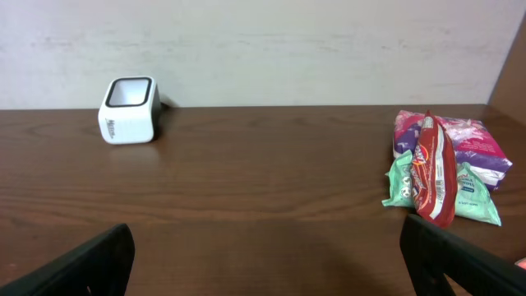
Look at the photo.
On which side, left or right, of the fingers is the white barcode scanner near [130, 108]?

left

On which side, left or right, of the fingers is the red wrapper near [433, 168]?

right

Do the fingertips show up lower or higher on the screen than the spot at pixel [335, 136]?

lower

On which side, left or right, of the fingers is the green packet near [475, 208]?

right

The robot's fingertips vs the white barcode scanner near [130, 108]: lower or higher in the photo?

lower

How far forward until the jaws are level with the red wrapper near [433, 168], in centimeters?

19.7 cm

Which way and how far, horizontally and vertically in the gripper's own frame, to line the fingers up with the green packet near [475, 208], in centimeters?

24.7 cm right, 12.0 cm down

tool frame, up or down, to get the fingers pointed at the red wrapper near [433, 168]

down

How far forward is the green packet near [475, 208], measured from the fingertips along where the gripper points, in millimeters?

178 mm

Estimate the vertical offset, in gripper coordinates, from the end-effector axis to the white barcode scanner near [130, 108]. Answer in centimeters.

5.4 cm down

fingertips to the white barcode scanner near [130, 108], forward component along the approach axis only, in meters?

0.358 m

